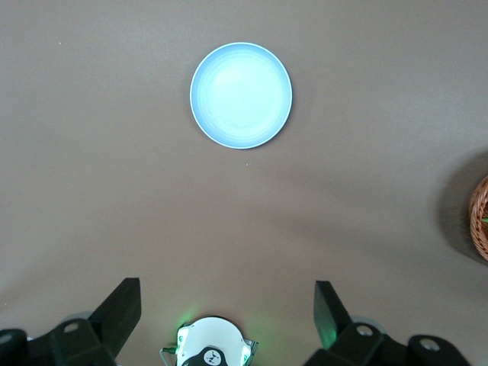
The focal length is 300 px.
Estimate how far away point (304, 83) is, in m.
0.580
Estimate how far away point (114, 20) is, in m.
0.579
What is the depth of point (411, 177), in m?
0.608
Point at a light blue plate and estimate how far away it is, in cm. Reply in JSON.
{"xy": [241, 85], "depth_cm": 58.2}
